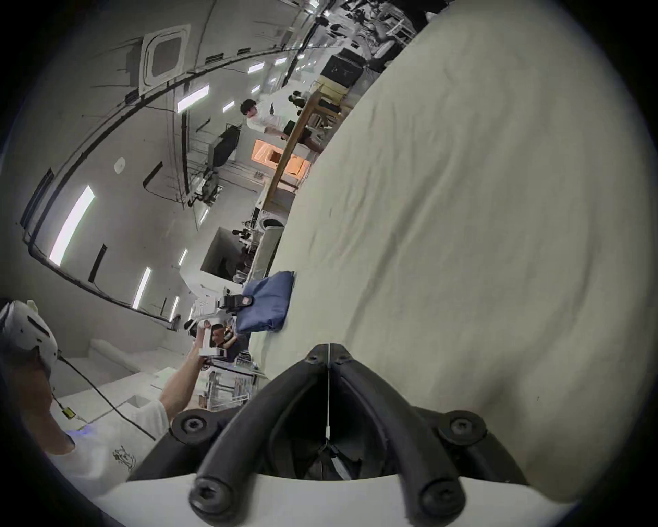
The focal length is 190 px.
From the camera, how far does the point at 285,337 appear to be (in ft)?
1.370

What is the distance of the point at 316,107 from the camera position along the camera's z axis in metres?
1.403

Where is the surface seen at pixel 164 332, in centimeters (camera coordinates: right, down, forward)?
(-624.1, 259.8, 535.0)

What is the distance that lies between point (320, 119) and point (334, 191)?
6.562 meters

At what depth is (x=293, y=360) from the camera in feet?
1.094

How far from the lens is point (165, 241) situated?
5415 mm

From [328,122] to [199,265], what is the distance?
6.704 meters

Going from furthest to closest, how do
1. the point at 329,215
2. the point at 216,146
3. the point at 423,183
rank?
the point at 216,146 > the point at 329,215 > the point at 423,183

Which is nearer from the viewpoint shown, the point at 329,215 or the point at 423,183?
the point at 423,183

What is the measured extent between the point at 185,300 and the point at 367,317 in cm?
829.9

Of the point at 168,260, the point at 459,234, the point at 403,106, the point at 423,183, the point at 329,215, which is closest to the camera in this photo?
the point at 459,234

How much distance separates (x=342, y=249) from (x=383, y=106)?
1.292ft

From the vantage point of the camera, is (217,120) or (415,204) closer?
(415,204)

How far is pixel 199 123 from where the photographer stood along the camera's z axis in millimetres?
5039

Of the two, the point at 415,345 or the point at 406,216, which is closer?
the point at 415,345

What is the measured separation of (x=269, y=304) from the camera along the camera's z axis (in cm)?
50.7

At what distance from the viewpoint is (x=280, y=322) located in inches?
18.54

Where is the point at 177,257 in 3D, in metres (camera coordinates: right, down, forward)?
(-5.713, -0.237, 5.911)

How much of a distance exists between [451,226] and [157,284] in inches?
329.68

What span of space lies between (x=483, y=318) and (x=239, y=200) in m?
8.504

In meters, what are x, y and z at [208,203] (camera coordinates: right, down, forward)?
(-4.921, -2.446, 6.708)

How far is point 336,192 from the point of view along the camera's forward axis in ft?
1.487

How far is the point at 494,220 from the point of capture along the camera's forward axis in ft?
0.314
